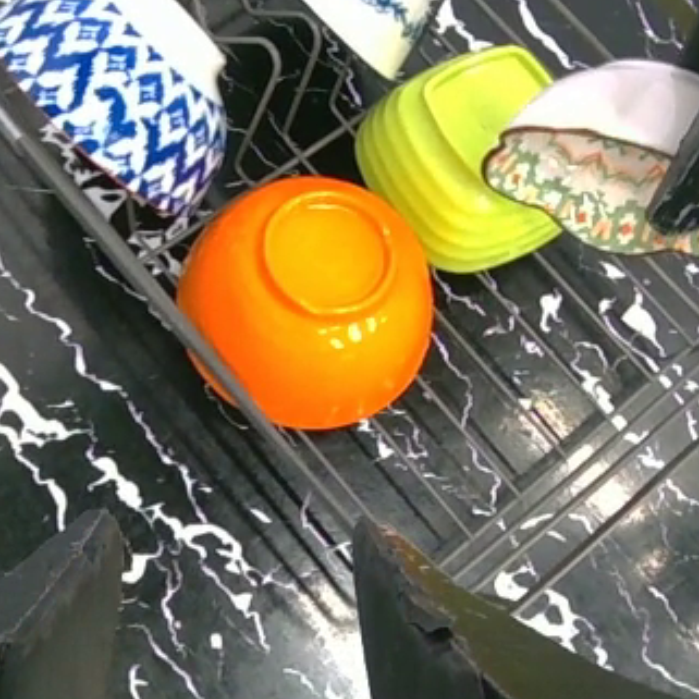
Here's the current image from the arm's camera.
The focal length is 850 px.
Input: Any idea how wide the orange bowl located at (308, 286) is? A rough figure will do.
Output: 10 cm.
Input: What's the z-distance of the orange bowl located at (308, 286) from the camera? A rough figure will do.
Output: 34 cm.
